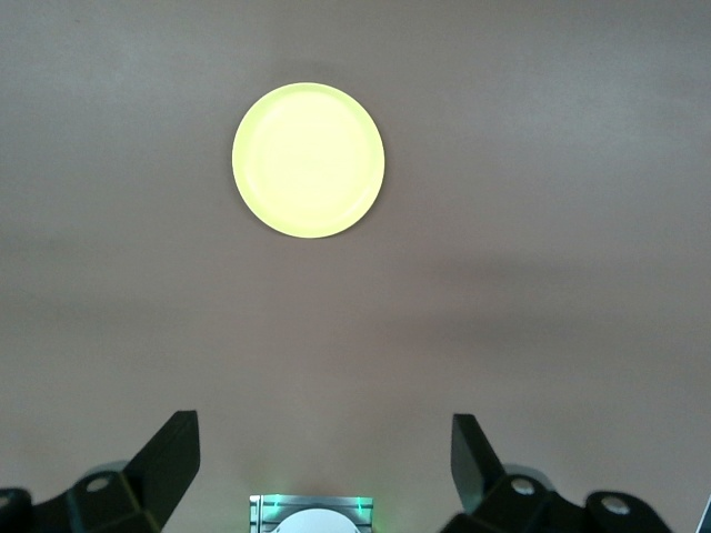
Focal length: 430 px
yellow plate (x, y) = (307, 159)
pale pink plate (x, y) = can't see any pale pink plate
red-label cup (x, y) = not found
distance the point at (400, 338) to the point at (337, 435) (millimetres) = 184
